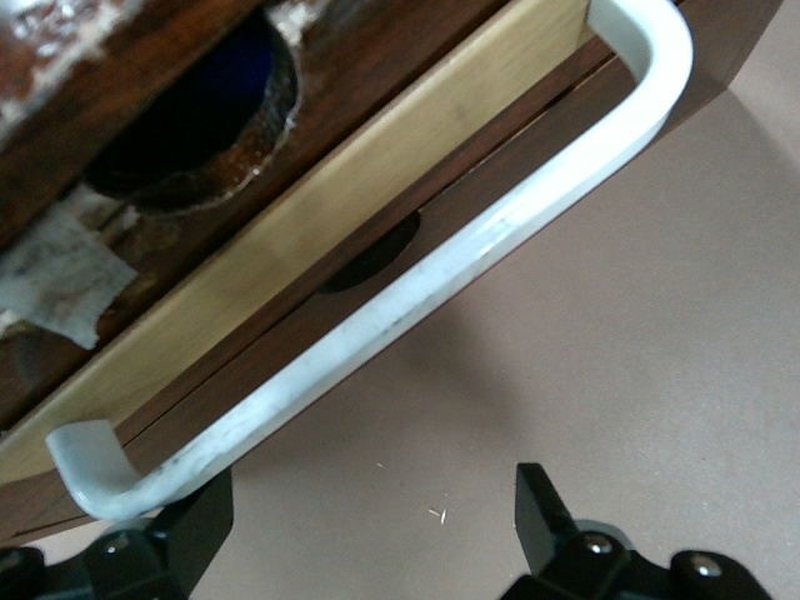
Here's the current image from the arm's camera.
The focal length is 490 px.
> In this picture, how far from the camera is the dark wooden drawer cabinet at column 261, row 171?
9.0cm.
